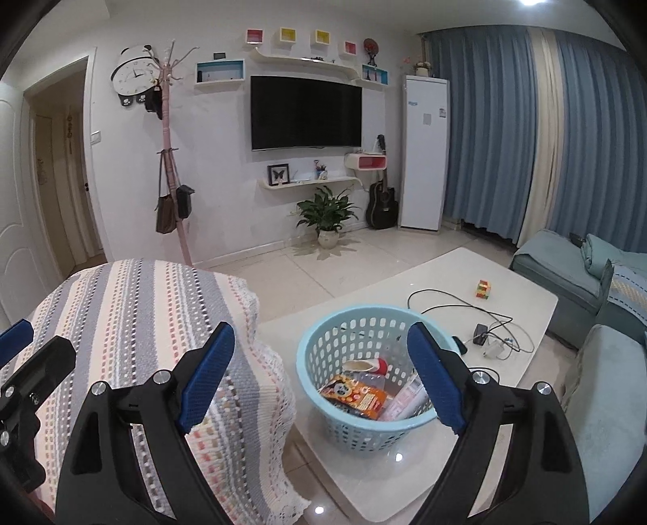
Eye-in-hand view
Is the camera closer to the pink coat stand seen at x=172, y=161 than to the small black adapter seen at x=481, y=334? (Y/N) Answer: N
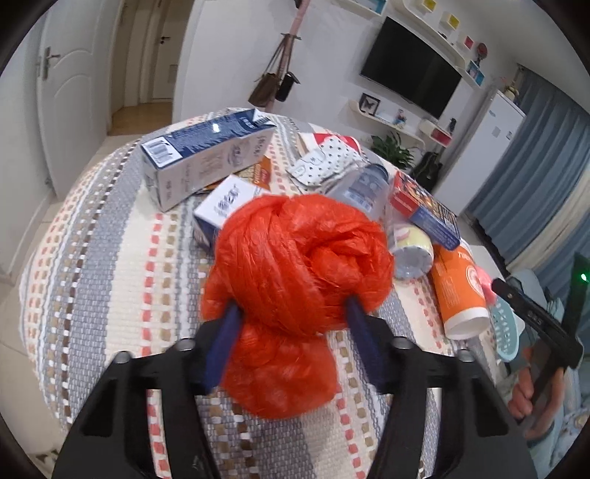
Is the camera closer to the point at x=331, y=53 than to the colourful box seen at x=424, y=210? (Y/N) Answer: N
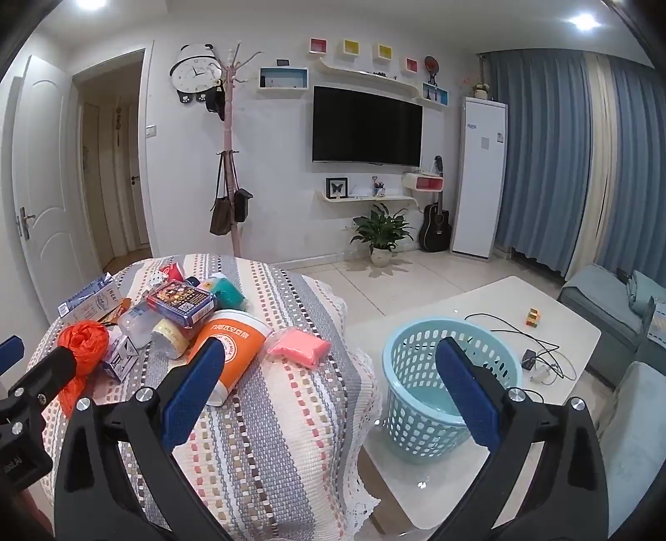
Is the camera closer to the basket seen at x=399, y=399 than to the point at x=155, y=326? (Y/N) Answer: N
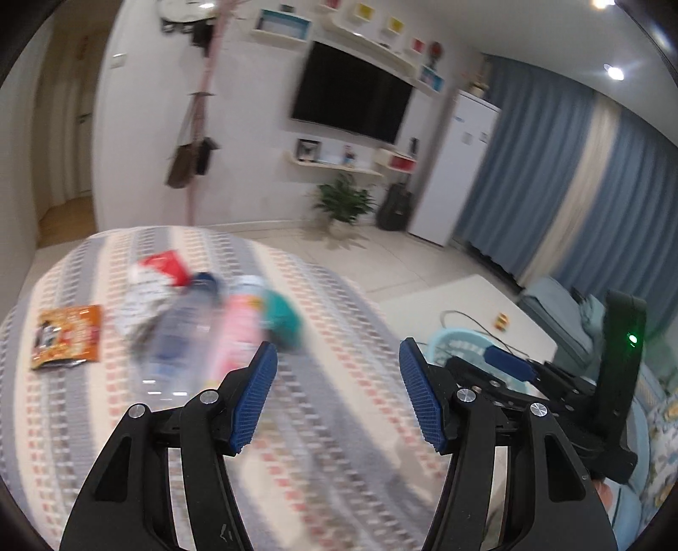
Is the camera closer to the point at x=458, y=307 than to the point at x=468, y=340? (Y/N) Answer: N
